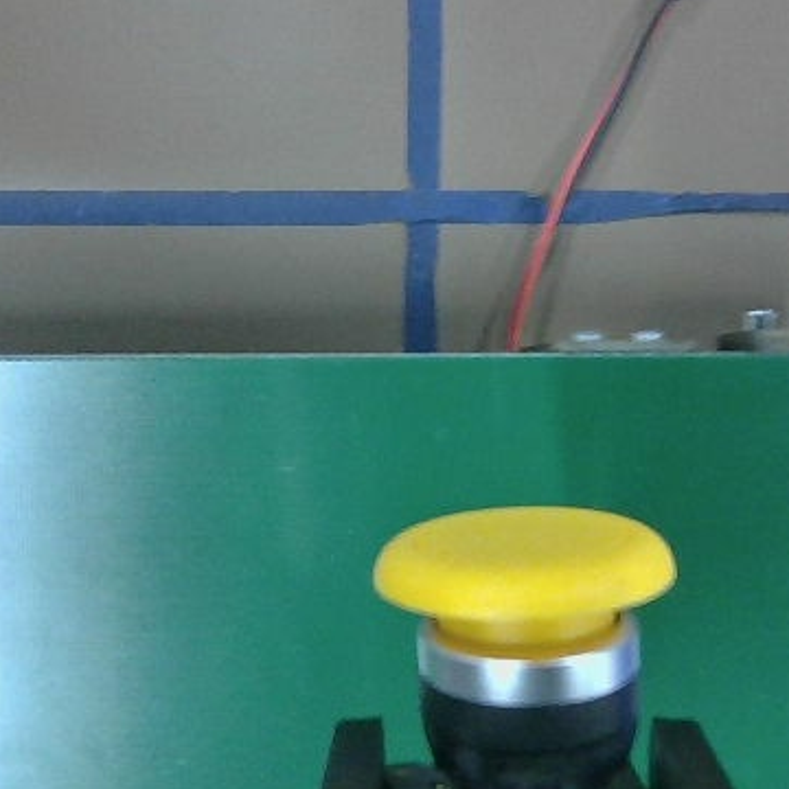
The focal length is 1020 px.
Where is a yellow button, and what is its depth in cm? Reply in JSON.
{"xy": [527, 579], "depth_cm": 13.9}
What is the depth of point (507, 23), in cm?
30.1
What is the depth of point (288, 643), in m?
0.24
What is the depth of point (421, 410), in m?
0.23
